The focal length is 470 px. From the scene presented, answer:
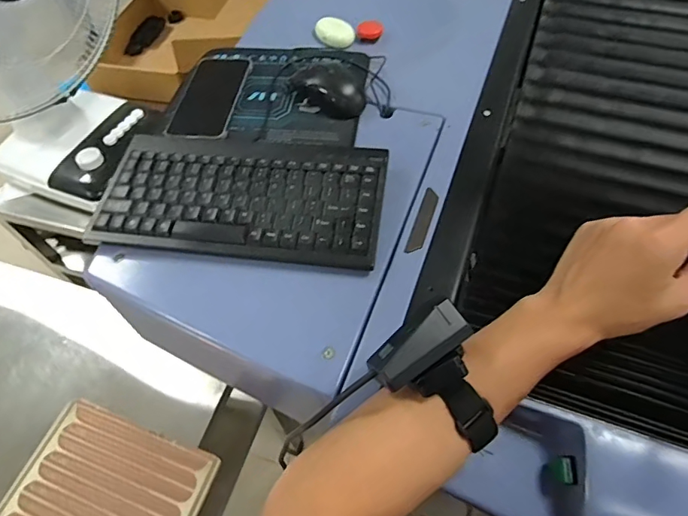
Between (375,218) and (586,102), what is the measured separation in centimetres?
32.5

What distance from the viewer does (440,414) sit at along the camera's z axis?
31.3 cm

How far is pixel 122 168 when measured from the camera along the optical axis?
0.517m

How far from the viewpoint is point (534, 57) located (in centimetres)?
63.4

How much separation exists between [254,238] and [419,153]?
22.0 centimetres

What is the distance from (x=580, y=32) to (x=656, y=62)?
4.32 inches

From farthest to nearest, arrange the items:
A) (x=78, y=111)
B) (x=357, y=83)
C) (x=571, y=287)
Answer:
1. (x=78, y=111)
2. (x=357, y=83)
3. (x=571, y=287)

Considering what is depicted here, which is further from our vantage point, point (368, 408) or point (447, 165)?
point (447, 165)

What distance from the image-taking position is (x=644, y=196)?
0.504 meters

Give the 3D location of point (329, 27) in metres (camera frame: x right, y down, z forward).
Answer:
(-0.022, -0.355, 0.708)

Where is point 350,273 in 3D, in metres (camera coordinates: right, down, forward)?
(0.005, 0.014, 0.442)

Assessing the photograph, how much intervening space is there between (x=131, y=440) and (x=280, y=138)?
45.6 centimetres

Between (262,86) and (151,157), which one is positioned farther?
(262,86)

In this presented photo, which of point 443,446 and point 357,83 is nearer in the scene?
point 443,446

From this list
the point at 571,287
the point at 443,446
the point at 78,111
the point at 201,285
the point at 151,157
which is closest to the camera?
the point at 443,446

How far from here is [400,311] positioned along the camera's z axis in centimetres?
42.0

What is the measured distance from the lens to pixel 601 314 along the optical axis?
338 millimetres

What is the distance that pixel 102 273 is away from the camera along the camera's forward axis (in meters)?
0.472

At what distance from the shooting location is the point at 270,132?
563 mm

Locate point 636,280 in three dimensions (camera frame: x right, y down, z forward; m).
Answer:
(0.200, 0.015, 0.325)

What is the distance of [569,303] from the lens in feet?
1.117

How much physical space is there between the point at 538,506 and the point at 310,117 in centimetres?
46.2

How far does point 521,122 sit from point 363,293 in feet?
0.970
